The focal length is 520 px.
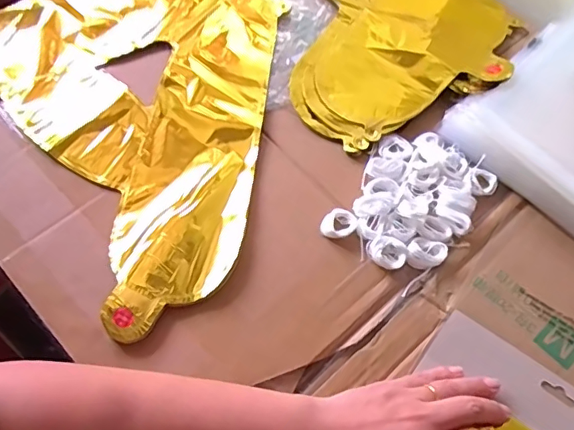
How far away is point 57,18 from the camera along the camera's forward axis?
55.4 cm

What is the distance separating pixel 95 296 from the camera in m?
0.414

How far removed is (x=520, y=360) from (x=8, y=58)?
552 millimetres

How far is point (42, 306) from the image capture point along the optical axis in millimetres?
408

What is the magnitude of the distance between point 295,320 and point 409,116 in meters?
0.230

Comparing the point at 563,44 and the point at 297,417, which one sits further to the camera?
the point at 563,44

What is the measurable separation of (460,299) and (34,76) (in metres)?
0.450

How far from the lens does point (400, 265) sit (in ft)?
1.427

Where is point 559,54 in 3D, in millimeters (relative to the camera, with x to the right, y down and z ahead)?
(267, -152, 552)

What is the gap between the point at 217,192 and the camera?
1.493 ft

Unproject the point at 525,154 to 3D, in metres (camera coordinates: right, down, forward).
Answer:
(0.205, -0.048, 0.473)

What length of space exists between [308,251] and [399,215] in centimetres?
8.3

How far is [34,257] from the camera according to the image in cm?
42.9

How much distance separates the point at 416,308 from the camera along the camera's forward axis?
42.2 cm

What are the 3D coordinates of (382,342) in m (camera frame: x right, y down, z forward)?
(0.075, 0.103, 0.407)

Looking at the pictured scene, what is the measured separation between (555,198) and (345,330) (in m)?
0.218

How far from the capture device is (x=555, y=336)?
0.420 m

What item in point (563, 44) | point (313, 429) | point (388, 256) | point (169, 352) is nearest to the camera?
point (313, 429)

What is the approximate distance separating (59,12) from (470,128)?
1.376ft

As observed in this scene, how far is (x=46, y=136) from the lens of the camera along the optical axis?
49.1 centimetres

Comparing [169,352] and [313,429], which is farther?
[169,352]

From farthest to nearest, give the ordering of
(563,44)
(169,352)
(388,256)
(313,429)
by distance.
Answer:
(563,44) > (388,256) > (169,352) > (313,429)

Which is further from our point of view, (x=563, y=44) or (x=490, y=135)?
(x=563, y=44)
